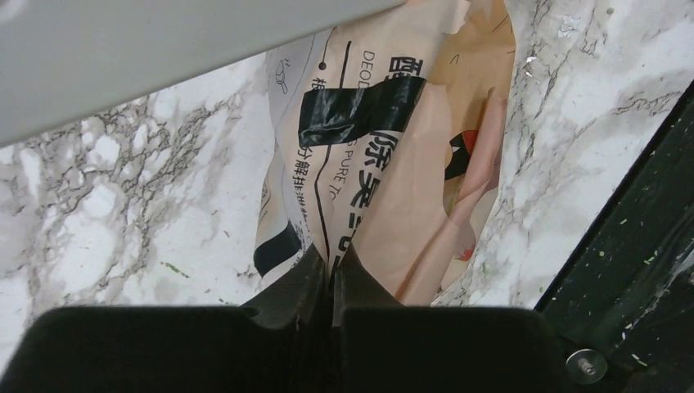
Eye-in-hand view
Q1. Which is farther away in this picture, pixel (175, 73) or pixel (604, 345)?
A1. Pixel (604, 345).

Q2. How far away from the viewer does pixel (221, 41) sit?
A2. 3.8 in.

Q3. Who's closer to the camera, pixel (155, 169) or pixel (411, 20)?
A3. Pixel (411, 20).

